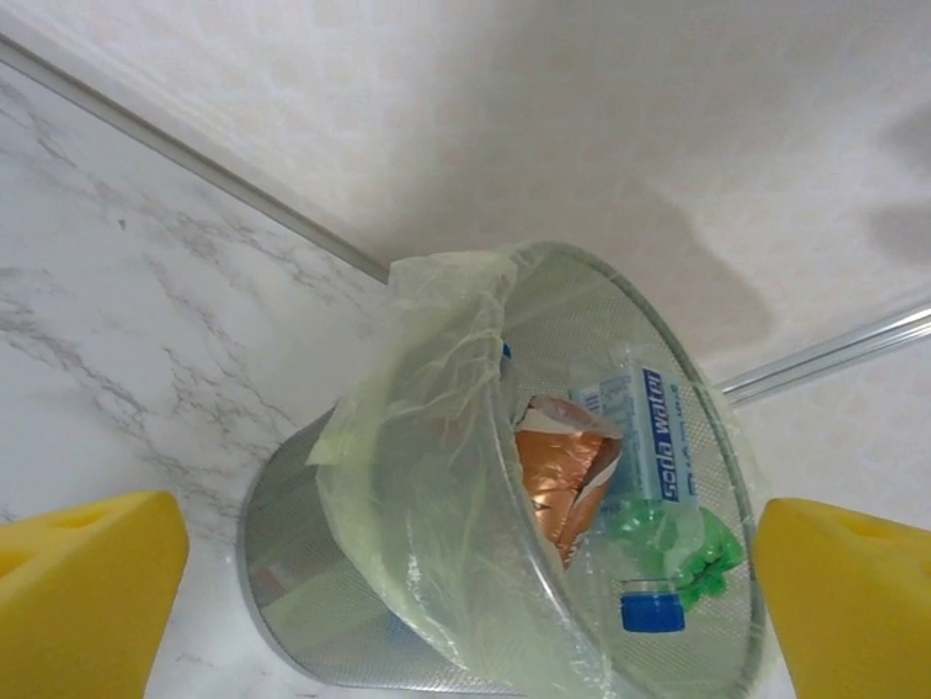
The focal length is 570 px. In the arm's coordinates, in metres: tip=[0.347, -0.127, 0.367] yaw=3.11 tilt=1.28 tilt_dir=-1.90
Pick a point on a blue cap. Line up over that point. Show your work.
Blue cap: pixel (648, 612)
Where the gripper would land: (2, 684)
Offset right in the image: about 0.233 m
Offset up in the image: about 0.035 m
Image right, in the arm's axes = (cos(yaw), sin(yaw)) = (cos(3.11), sin(3.11)) = (-1.000, 0.032)
Image up, in the arm's axes = (-sin(yaw), cos(yaw)) = (-0.032, -1.000)
Move = offset right * image right + offset up * image up = 0.233 * (-1.000, 0.032) + 0.035 * (-0.032, -1.000) = (-0.234, -0.028) m
Goal = tip + move = (0.347, -0.127) + (-0.234, -0.028) = (0.113, -0.155) m
Distance to move = sqrt((-0.234)^2 + (-0.028)^2) = 0.236 m
Lined up before the move (within 0.02 m)? 0.236 >= 0.02, so no
